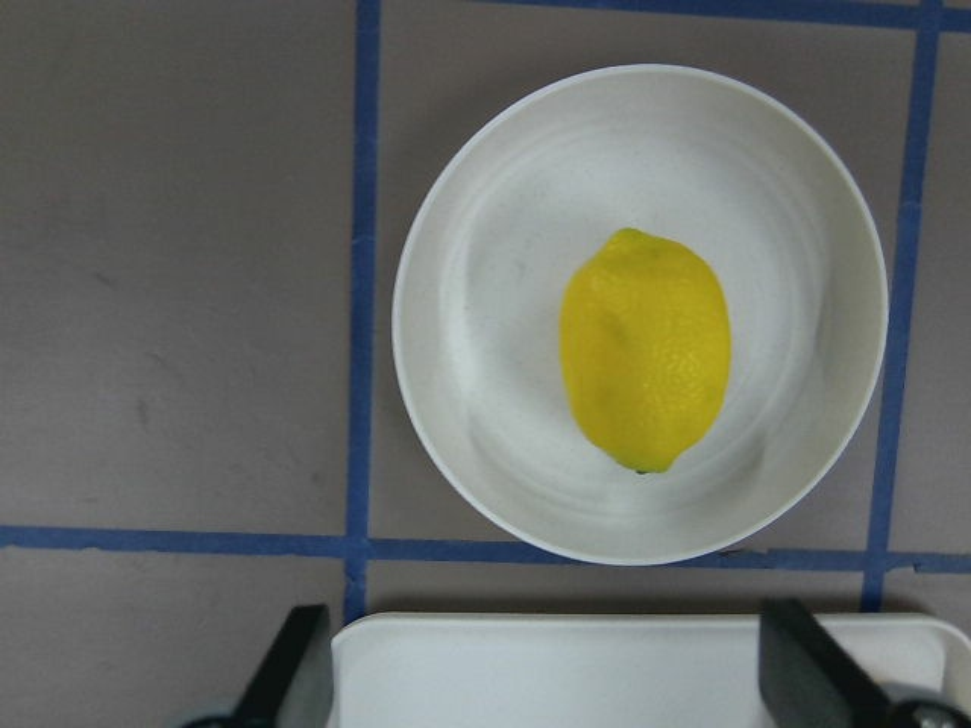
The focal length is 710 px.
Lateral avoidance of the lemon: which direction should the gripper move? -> Left.
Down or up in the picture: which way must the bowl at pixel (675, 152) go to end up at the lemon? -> Down.
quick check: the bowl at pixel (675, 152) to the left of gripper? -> No.
